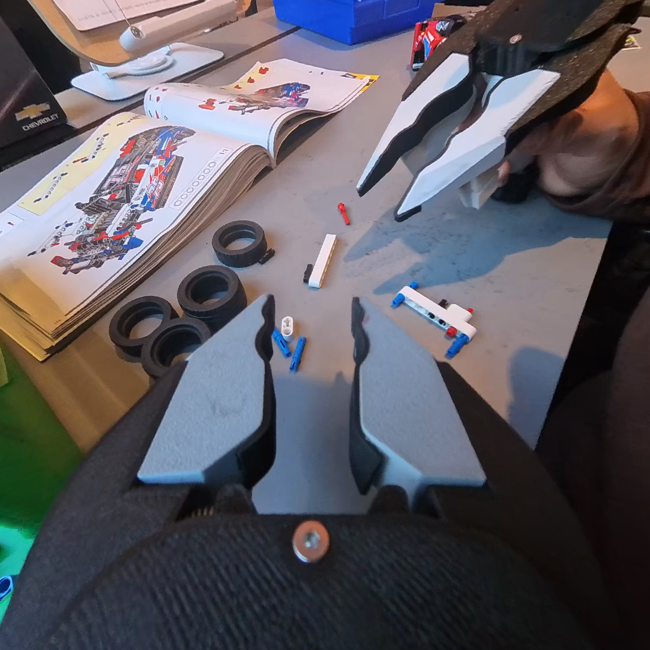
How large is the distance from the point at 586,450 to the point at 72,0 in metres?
0.63

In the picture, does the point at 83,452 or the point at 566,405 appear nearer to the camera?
the point at 83,452

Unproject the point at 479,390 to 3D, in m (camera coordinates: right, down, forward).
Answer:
(0.088, 0.038, 0.179)

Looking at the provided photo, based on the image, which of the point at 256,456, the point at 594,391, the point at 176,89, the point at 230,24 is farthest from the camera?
the point at 230,24

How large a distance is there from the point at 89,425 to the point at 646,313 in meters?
0.31

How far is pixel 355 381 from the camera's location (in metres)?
0.09

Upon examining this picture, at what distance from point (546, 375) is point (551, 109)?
141 mm

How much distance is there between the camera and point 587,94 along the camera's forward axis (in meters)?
0.16

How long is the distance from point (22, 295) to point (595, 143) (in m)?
0.41

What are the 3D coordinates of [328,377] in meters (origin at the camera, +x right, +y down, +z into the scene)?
(0.002, 0.032, 0.188)

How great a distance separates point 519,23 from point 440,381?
0.728ft

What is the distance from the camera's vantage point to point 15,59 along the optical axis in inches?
13.99

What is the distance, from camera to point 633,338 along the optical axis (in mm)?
162

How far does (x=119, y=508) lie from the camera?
0.06m

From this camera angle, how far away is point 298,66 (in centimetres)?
48.0

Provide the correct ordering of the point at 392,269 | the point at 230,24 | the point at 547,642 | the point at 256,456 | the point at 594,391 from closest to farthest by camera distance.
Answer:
the point at 547,642, the point at 256,456, the point at 594,391, the point at 392,269, the point at 230,24

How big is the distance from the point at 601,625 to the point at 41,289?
0.32m

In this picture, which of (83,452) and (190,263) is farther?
(190,263)

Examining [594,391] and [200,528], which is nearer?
[200,528]

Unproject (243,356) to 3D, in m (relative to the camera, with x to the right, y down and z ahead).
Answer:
(-0.026, 0.010, 0.094)

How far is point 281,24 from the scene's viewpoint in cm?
63.1

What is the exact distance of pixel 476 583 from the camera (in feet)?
0.15

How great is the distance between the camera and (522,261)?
0.23 m
